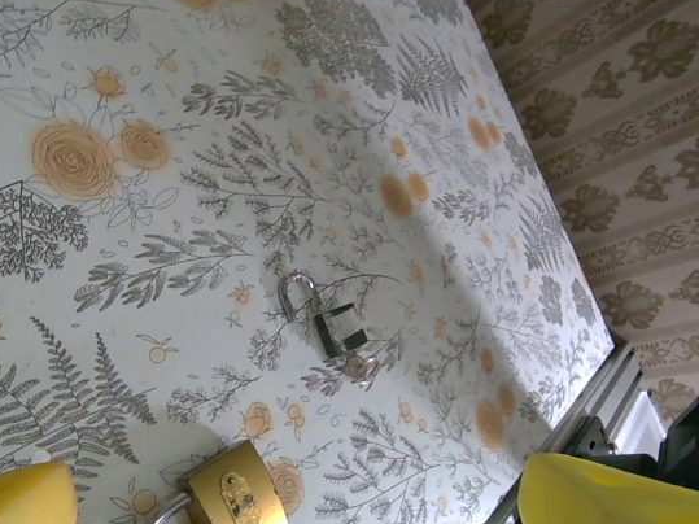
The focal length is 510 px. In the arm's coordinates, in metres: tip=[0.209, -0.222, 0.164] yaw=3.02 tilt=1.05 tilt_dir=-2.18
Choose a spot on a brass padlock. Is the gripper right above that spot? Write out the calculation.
Brass padlock: at (230, 505)
Where the gripper would land: (60, 506)
Error right in the picture ~ 0.069 m
Error up in the picture ~ 0.000 m
Picture right, in the arm's axes = (cos(yaw), sin(yaw)) = (cos(3.02), sin(3.02)) = (-0.993, 0.121)
Picture up, in the arm's axes = (-sin(yaw), cos(yaw)) = (-0.121, -0.993)
Move = error right * picture right + error up * picture up = 0.069 * (-0.993, 0.121) + 0.000 * (-0.121, -0.993) = (-0.069, 0.008) m
Target = tip + move = (0.209, -0.222) + (-0.069, 0.008) = (0.140, -0.214) m
Distance to move = sqrt((-0.069)**2 + 0.008**2) = 0.069 m
Lined up (within 0.02 m)? 0.069 >= 0.02, so no
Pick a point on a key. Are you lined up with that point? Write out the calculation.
Key: at (361, 366)
Where the gripper would land: (60, 506)
Error right in the picture ~ 0.175 m
Error up in the picture ~ 0.088 m
Picture right, in the arm's axes = (cos(yaw), sin(yaw)) = (cos(3.02), sin(3.02)) = (-0.993, 0.121)
Picture up, in the arm's axes = (-sin(yaw), cos(yaw)) = (-0.121, -0.993)
Move = error right * picture right + error up * picture up = 0.175 * (-0.993, 0.121) + 0.088 * (-0.121, -0.993) = (-0.184, -0.066) m
Target = tip + move = (0.209, -0.222) + (-0.184, -0.066) = (0.025, -0.288) m
Distance to move = sqrt((-0.184)**2 + (-0.066)**2) = 0.195 m
Lined up (within 0.02 m)? 0.195 >= 0.02, so no
